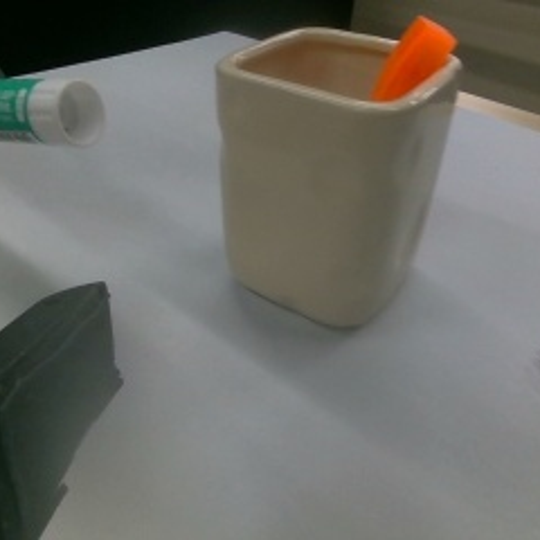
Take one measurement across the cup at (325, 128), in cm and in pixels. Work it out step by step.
True size ≈ 12.5 cm
Opposite edges: (282, 304), (349, 33)
Size in pixels = √((349 - 282)² + (304 - 33)²) = 279 px
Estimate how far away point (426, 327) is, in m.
0.229
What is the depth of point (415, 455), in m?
0.178
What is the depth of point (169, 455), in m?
0.175
